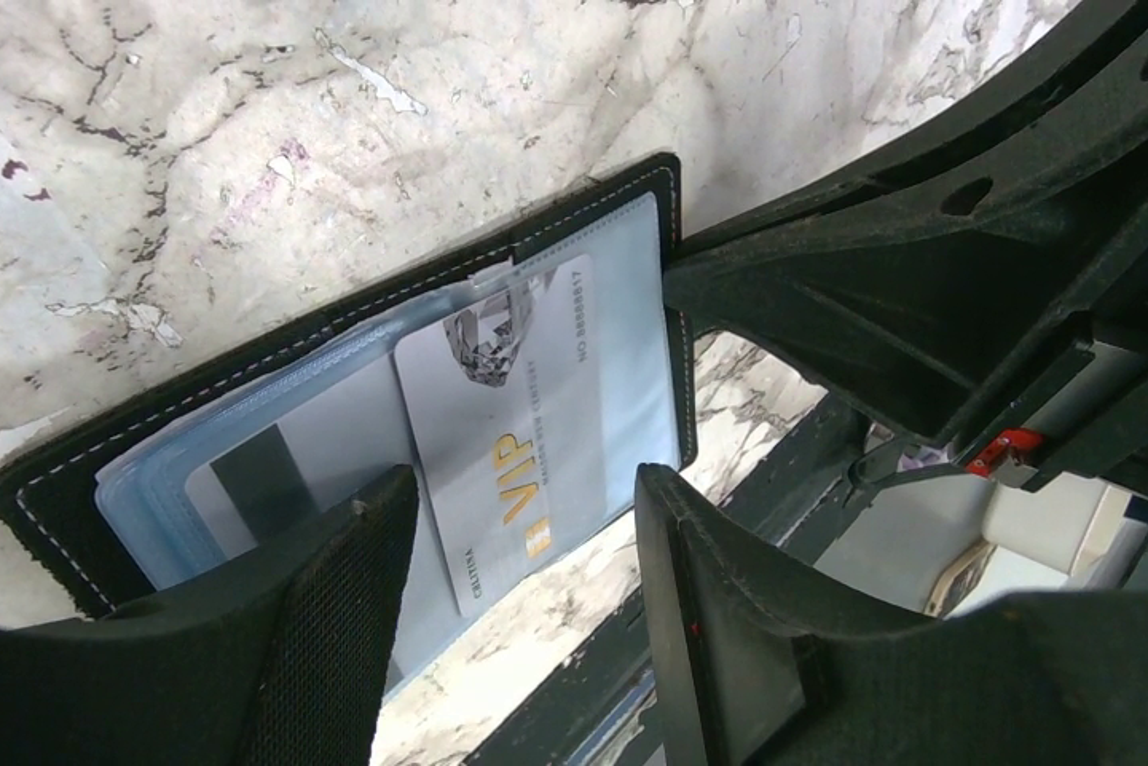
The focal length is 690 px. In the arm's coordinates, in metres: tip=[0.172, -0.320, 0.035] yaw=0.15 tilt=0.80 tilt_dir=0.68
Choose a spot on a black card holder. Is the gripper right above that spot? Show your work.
Black card holder: at (42, 490)
Spot straight below the gripper: (477, 445)
Offset right in the picture ≈ -0.078 m
Offset up in the picture ≈ 0.024 m (measured in the arm's xy plane; from this camera angle, the point appears below the landing spot)
Picture right, in the arm's axes = (cos(yaw), sin(yaw)) = (cos(0.15), sin(0.15)) = (0.989, 0.149)
Picture up, in the arm's axes = (-sin(yaw), cos(yaw)) = (-0.149, 0.989)
Move = offset right × picture right + offset up × picture up = -0.078 × (0.989, 0.149) + 0.024 × (-0.149, 0.989) = (-0.081, 0.012) m
Goal = tip + move = (0.172, -0.320) + (-0.081, 0.012) = (0.091, -0.308) m
Length of the move = √((-0.081)² + 0.012²) = 0.082 m
Lined up (within 0.02 m)? 0.082 ≥ 0.02, so no
